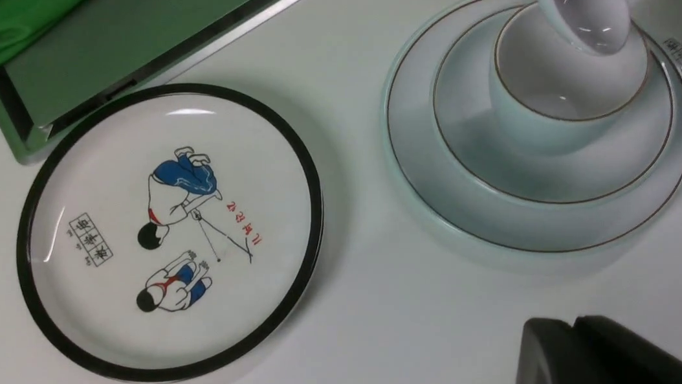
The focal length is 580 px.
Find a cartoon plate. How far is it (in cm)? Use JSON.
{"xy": [169, 232], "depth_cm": 37.1}
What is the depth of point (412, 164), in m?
0.358
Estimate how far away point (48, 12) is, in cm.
43.2
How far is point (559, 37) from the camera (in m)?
0.312
